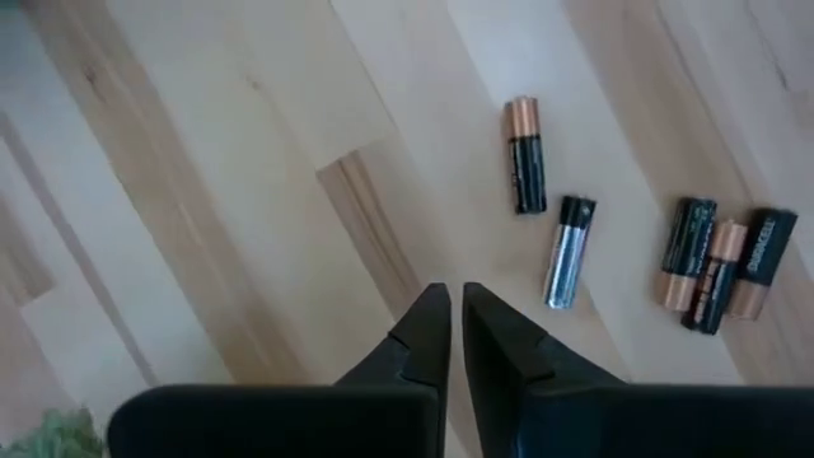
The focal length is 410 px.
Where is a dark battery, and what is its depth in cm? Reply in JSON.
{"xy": [522, 108], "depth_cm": 17.5}
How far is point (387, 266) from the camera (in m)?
0.19
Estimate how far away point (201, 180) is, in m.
0.20
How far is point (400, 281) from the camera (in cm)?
19.4
